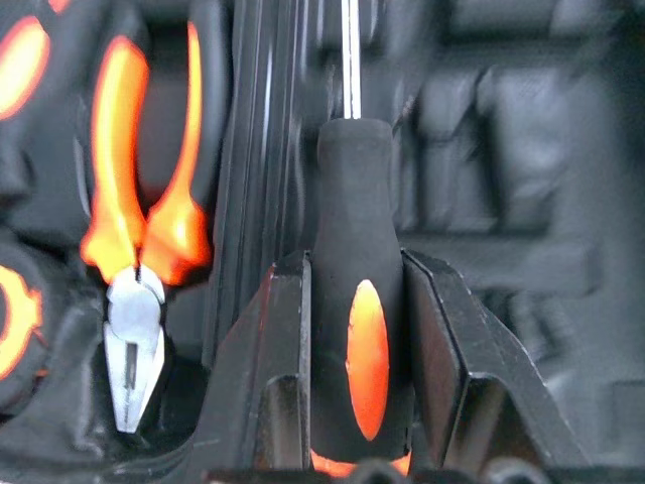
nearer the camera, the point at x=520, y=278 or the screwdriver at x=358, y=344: The screwdriver at x=358, y=344.
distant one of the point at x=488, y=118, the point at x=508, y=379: The point at x=488, y=118.
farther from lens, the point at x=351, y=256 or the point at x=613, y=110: The point at x=613, y=110.
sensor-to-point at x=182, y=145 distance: 125 mm.
